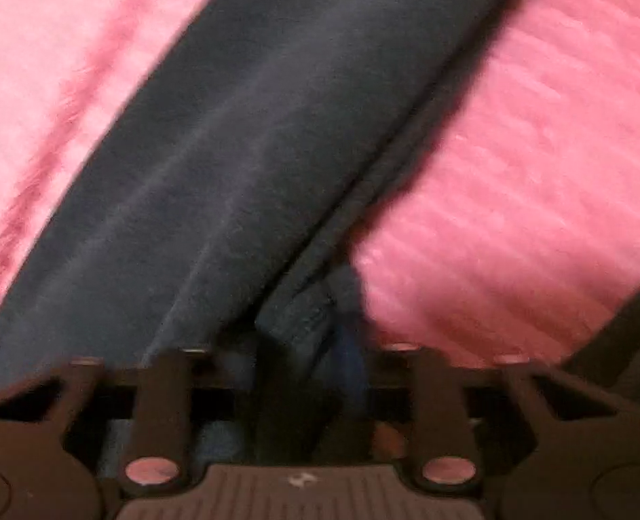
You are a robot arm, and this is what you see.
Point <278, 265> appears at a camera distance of 5.4 inches.
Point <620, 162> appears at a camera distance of 5.6 inches.
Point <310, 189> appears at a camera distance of 5.5 inches.
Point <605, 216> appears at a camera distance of 5.6 inches.
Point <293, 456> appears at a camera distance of 5.3 inches.
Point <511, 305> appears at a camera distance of 5.7 inches.
